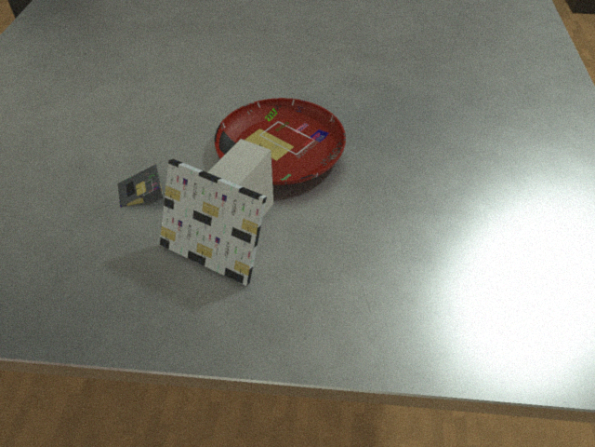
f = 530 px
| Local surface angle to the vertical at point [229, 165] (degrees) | 90 |
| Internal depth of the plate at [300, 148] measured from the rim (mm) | 22 |
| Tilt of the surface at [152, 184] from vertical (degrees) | 70 |
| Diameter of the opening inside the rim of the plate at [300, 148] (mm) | 195 |
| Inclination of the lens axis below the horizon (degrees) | 48 |
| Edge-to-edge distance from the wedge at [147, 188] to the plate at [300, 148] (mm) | 89 |
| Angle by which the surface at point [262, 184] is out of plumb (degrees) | 0 |
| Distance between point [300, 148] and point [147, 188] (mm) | 239 |
